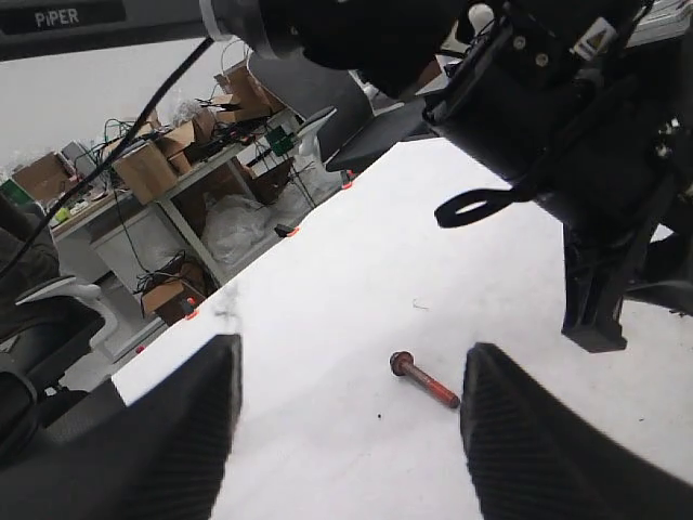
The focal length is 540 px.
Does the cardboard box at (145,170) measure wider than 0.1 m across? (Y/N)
Y
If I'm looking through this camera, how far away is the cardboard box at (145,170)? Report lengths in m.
2.46 m
